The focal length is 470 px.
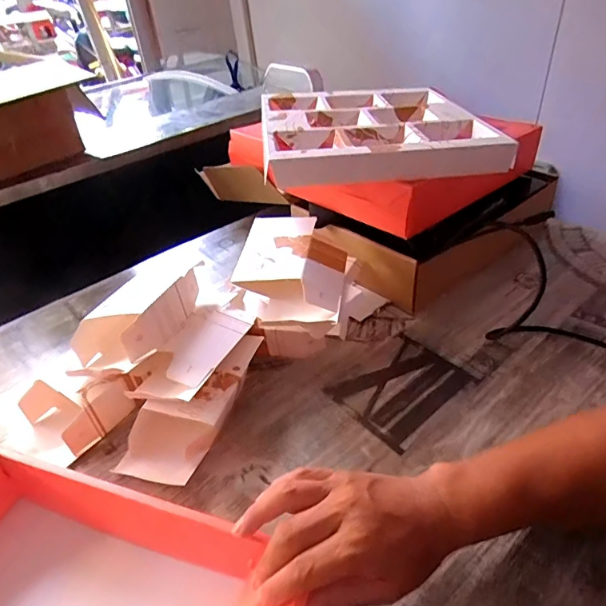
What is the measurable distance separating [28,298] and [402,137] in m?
0.825

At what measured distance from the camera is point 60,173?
3.122 ft

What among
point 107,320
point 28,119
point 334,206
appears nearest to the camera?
point 107,320

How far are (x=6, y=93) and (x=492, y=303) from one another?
0.919 m

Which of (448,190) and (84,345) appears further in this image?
(448,190)

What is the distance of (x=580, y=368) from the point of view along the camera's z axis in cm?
54.7

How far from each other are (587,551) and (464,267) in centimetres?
44.5

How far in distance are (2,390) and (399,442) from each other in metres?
0.497

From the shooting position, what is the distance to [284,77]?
4.344ft

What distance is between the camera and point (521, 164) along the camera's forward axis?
2.701ft

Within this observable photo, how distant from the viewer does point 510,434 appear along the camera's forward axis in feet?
1.583

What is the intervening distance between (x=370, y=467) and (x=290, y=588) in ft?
0.580

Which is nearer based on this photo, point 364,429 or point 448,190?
point 364,429

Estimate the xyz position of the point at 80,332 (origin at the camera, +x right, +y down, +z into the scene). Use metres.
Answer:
(-0.250, 0.034, 0.525)

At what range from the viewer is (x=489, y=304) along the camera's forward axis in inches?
25.86

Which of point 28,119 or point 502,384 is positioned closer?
point 502,384

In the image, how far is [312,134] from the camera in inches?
25.52

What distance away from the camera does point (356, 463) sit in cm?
47.3

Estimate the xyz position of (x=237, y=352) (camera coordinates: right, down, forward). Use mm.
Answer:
(-76, 58, 542)

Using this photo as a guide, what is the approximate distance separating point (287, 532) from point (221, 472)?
0.539 feet

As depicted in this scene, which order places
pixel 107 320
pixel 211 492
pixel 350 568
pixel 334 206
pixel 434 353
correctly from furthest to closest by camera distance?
pixel 334 206 > pixel 434 353 > pixel 107 320 > pixel 211 492 > pixel 350 568

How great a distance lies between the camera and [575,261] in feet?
2.316

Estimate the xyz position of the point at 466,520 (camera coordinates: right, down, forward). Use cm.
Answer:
(12.1, 16.1, 34.6)
